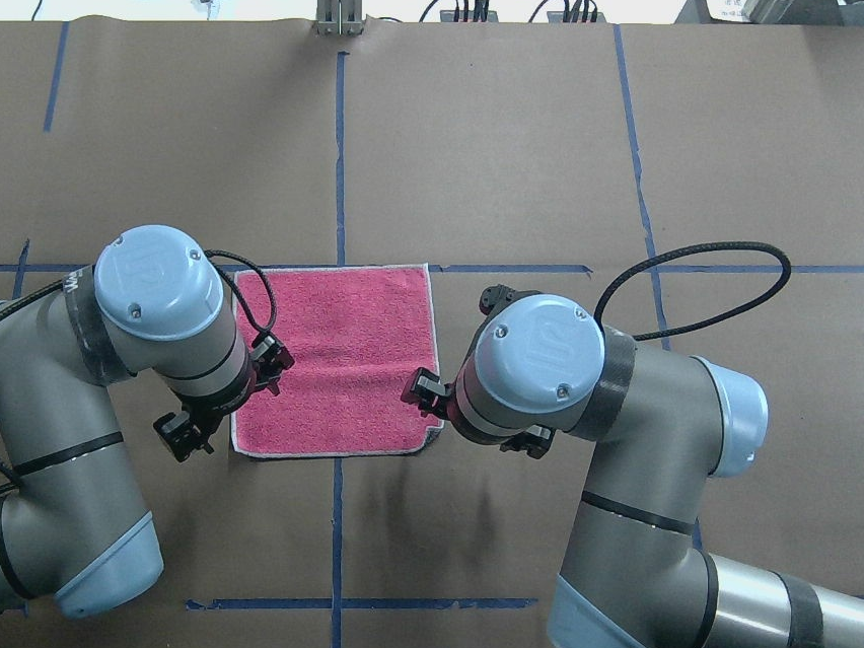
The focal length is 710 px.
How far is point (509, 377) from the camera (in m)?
0.455
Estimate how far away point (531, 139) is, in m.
0.974
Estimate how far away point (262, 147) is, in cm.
96.5
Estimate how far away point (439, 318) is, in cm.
87.2
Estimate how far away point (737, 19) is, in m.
1.055
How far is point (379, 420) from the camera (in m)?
0.824
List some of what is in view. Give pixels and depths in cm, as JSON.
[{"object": "silver metal cup", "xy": [764, 6], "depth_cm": 107.5}, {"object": "aluminium frame post", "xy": [338, 11], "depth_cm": 98.9}, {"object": "black tray under cup", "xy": [703, 7], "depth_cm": 110.4}]
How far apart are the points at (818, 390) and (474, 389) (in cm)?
55.6
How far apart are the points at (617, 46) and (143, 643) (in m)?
1.000
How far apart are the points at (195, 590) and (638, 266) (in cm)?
67.1
